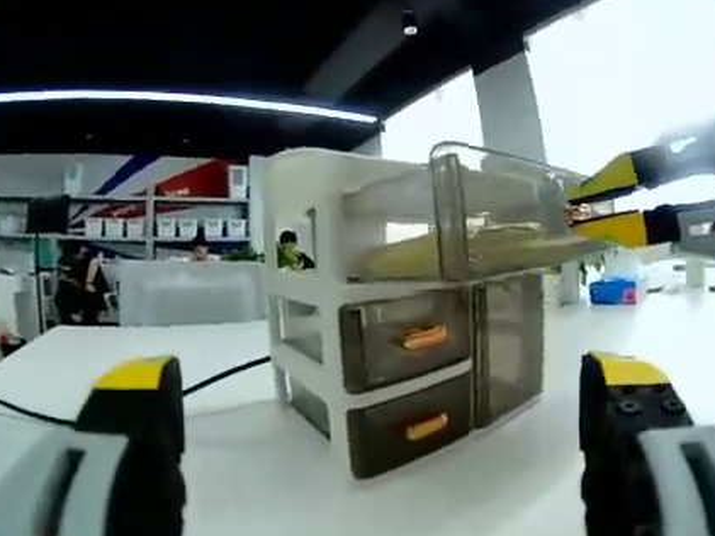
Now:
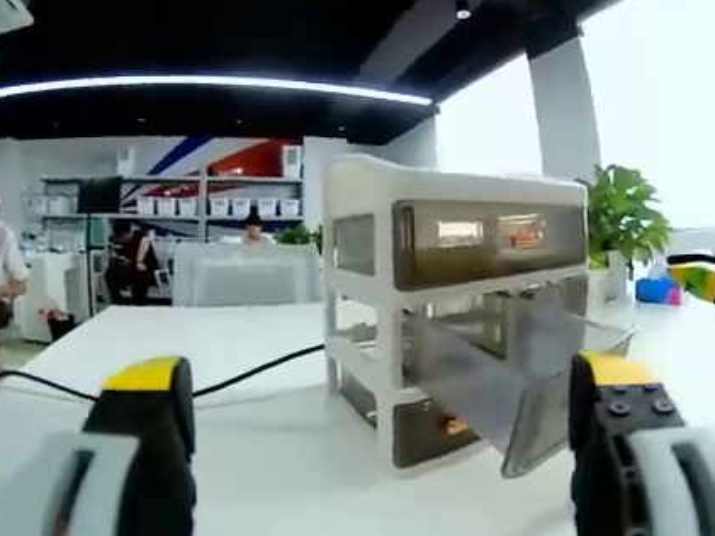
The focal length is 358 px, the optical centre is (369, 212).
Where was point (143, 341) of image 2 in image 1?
[93, 359]
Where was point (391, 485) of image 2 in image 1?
[352, 496]
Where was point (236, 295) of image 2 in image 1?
[184, 313]
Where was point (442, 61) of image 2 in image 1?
[388, 79]
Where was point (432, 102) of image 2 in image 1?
[377, 120]
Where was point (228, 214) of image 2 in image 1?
[175, 236]
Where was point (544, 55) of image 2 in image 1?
[489, 70]
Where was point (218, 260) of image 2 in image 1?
[165, 278]
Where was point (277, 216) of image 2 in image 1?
[224, 237]
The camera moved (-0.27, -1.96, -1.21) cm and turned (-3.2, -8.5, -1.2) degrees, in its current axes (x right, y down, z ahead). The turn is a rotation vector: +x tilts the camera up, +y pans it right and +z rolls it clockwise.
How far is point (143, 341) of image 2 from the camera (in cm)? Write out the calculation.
Match in image 1: (93, 359)
Lens distortion: too large to triangulate
Depth by eye ≈ 50.4 cm
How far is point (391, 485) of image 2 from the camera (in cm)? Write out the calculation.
Match in image 1: (352, 496)
Lens distortion: too large to triangulate
Depth by eye ≈ 20.4 cm
